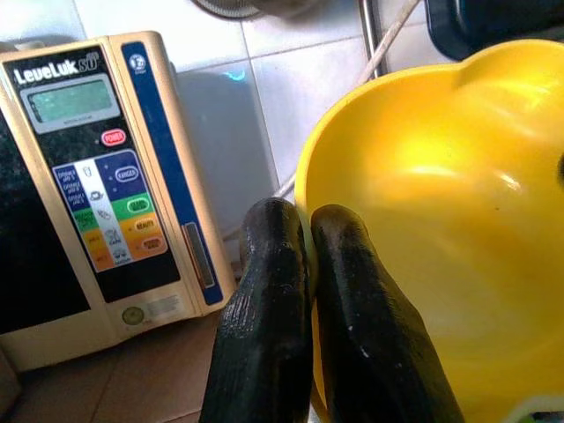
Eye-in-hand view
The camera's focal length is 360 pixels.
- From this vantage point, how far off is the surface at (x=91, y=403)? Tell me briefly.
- Close to 310 millimeters.
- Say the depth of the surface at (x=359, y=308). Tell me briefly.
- It's roughly 62 millimeters from the lens.
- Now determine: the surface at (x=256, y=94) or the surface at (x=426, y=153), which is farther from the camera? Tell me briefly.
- The farther one is the surface at (x=256, y=94).
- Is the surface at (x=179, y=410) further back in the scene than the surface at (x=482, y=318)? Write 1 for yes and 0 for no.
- 1
